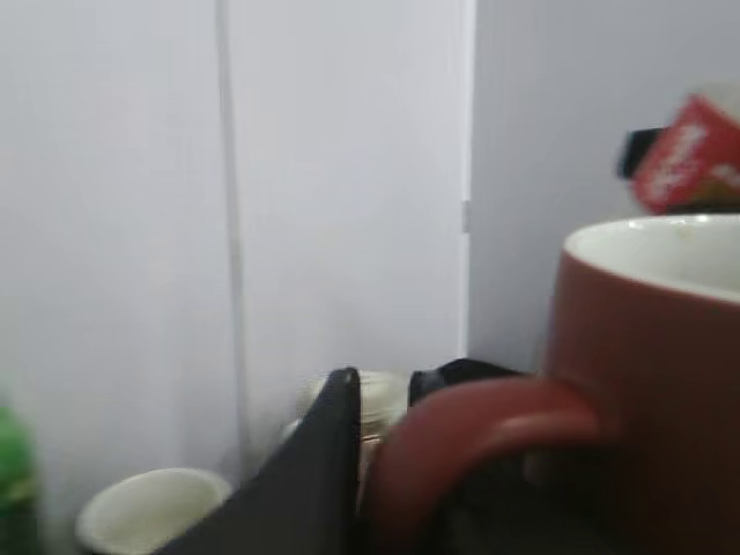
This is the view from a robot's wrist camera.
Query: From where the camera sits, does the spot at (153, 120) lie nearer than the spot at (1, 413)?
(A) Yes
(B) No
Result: B
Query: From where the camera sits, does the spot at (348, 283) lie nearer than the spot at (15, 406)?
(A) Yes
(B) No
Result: B
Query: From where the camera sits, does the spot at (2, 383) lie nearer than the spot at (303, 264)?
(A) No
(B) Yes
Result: B
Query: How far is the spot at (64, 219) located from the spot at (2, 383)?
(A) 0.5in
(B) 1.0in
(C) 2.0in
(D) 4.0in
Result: D
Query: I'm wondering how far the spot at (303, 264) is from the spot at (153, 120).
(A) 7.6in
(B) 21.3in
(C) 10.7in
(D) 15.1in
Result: A
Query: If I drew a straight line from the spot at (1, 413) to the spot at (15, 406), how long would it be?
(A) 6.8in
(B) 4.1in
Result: B
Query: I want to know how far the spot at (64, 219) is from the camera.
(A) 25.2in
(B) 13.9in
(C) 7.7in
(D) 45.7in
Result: B
